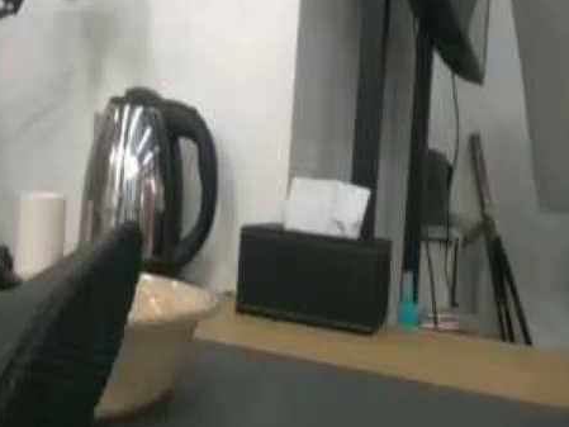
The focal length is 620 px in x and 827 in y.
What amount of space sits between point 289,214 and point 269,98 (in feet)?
0.512

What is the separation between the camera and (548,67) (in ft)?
5.600

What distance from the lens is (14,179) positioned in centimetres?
116.2

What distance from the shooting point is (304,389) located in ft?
1.888

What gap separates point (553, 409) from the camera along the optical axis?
579 mm

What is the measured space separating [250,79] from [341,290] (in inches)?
12.41

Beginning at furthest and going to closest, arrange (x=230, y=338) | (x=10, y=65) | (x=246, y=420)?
1. (x=10, y=65)
2. (x=230, y=338)
3. (x=246, y=420)

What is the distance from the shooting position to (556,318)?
111.46 inches

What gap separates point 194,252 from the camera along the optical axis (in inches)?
37.43

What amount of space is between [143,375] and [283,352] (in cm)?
23.9

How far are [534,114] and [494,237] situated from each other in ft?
2.989

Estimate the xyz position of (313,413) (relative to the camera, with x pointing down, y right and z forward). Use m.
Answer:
(0.125, 0.025, 0.520)

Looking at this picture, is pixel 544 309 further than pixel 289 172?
Yes

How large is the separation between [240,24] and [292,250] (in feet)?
1.028

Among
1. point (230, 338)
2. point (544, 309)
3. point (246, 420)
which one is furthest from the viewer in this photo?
point (544, 309)

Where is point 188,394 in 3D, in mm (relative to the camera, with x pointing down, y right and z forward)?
(114, -80, 535)

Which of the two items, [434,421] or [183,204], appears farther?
[183,204]

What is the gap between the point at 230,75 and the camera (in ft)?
3.266

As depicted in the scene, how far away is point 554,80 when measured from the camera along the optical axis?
169.9 centimetres

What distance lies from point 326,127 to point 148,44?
318mm

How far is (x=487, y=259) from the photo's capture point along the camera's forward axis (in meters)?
2.877

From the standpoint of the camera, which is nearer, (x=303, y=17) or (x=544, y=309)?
(x=303, y=17)

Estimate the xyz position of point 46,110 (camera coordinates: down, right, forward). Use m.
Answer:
(-0.139, -0.422, 1.134)
